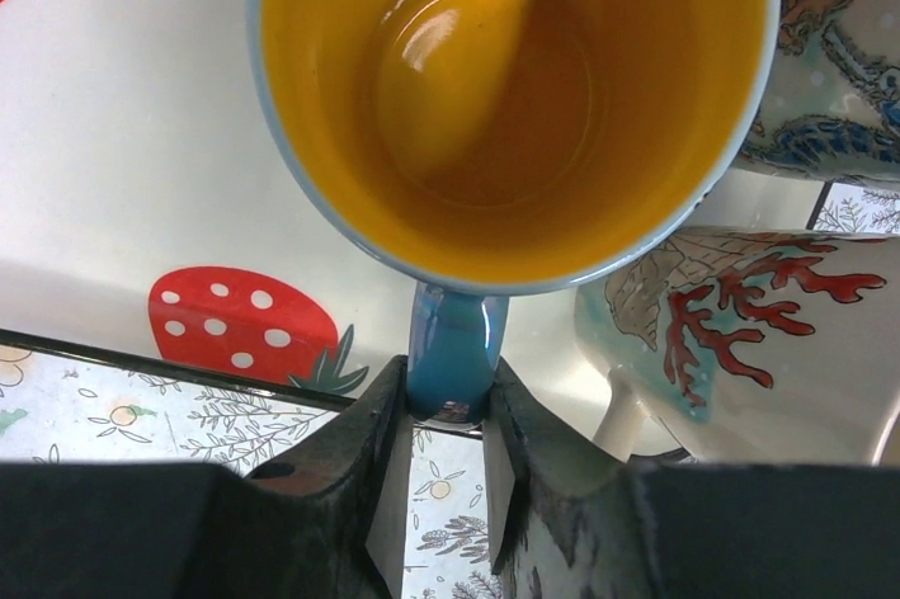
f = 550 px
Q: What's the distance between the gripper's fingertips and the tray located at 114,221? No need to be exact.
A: ~12 centimeters
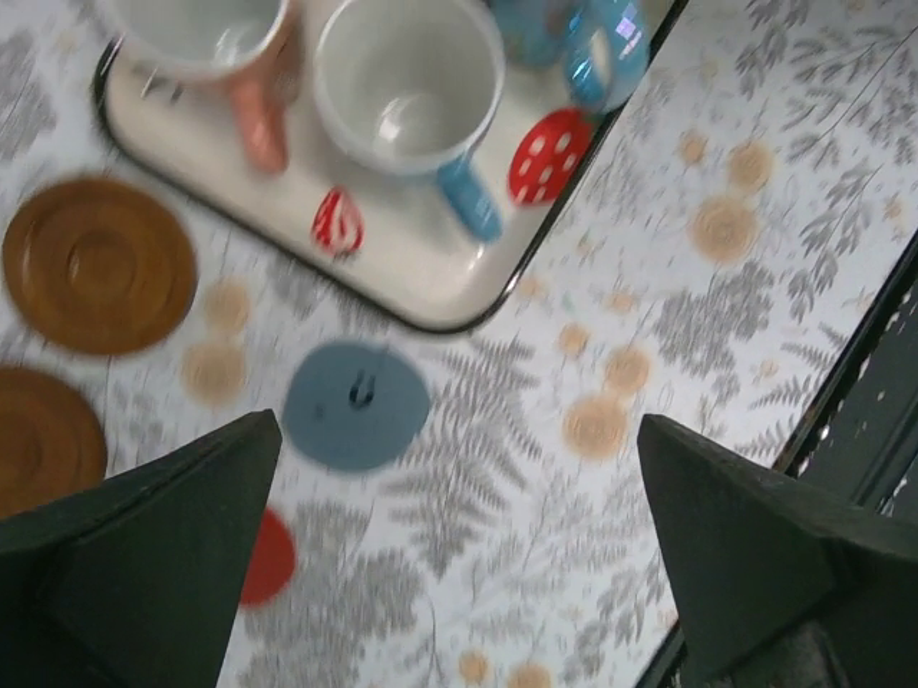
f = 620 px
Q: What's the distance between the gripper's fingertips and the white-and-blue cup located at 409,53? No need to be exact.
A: ~23 centimeters
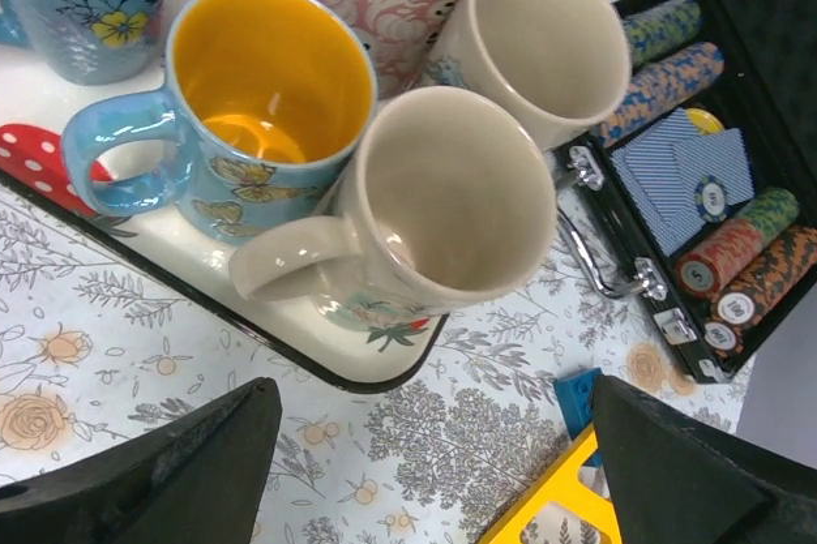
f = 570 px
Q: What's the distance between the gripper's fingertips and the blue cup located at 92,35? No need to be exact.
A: ~24 centimeters
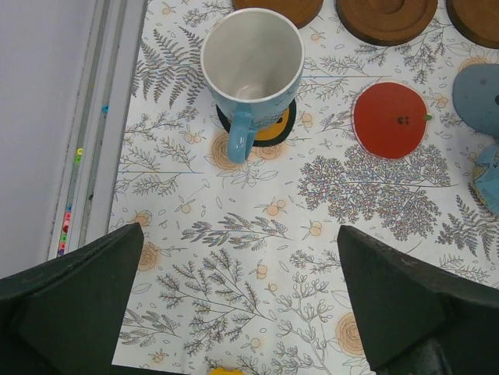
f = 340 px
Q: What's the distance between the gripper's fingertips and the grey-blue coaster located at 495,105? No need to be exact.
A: ~36 centimeters
